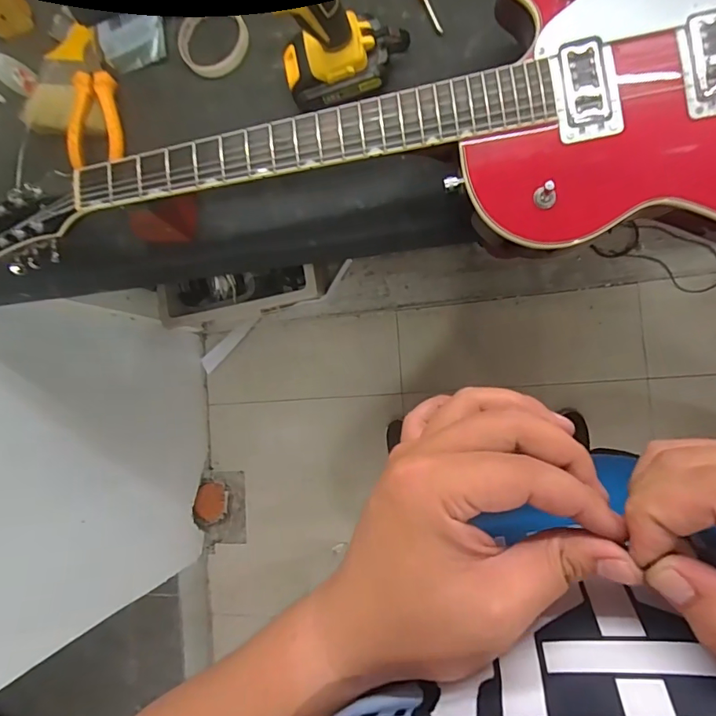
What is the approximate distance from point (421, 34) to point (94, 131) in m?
0.409

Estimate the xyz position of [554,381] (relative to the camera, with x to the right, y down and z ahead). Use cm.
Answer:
(52.1, 6.3, 122.4)

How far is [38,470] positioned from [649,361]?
4.437 feet

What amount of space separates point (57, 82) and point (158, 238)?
259 mm

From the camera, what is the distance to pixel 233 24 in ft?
1.836

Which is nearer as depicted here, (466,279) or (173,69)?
(173,69)

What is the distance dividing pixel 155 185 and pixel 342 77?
0.229 m

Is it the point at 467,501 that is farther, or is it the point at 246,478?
the point at 246,478

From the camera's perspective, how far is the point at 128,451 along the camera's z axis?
1103mm

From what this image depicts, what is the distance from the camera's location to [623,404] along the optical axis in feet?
3.829

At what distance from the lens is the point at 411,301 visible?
4.132ft

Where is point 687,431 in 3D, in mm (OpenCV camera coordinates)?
(797, 178, 1119)

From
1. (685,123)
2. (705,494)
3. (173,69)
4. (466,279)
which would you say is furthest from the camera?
(466,279)

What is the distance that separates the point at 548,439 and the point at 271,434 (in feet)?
4.047

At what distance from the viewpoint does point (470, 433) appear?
186mm

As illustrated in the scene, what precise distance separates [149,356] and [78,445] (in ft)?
1.036

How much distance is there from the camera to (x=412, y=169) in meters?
0.498

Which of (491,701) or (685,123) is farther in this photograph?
(685,123)

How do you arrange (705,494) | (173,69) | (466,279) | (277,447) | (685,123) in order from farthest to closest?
(277,447) > (466,279) > (173,69) > (685,123) > (705,494)

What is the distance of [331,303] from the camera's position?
1.290 meters

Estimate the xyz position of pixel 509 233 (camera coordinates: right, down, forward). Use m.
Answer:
(0.132, -0.108, 0.402)

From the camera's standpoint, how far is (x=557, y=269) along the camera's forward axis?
117.5 cm

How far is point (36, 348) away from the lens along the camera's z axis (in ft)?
2.842
